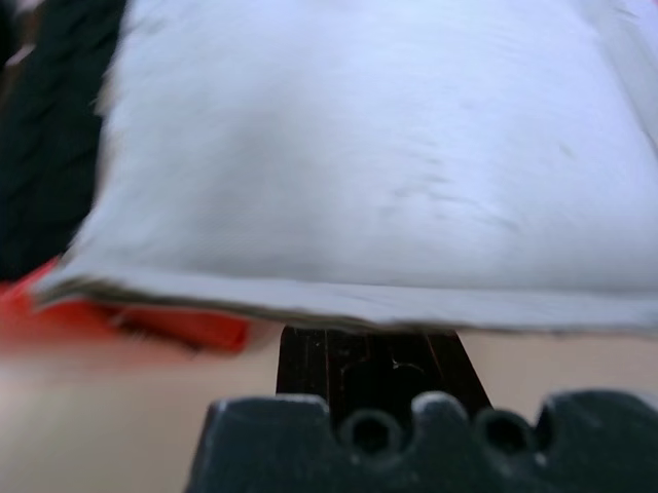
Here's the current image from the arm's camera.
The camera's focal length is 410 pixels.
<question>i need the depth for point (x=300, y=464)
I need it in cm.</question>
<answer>Approximately 4.8 centimeters.</answer>
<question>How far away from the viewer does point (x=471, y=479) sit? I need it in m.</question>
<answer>Roughly 0.047 meters.</answer>
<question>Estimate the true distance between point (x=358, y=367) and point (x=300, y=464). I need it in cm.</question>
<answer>Looks like 2.2 centimeters.</answer>
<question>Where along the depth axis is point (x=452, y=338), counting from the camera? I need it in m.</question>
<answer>Looks like 0.075 meters.</answer>
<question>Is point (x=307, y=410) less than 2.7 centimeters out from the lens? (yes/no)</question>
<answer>no</answer>
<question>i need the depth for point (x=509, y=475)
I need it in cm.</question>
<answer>It's 4.8 centimeters away.</answer>
